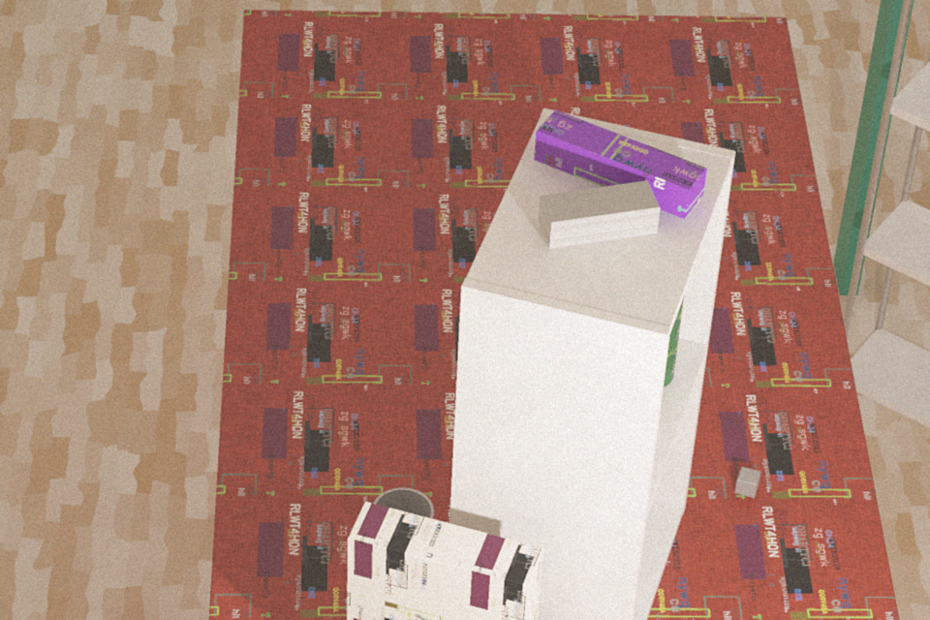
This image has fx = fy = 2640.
What's the camera's distance to the box at pixel (619, 162)? Answer in meters.
2.72
Report the depth value at the block at pixel (599, 214). Answer in meters.
2.66
How distant is the cube at pixel (747, 481) from the block at pixel (599, 214)? Answer in meters.
0.64
Compute the depth of the cube at pixel (747, 481) in camera coordinates. Answer in meters.
3.19
I want to know how far the spot at (641, 574) is from the camera. Answer in meters.
3.09
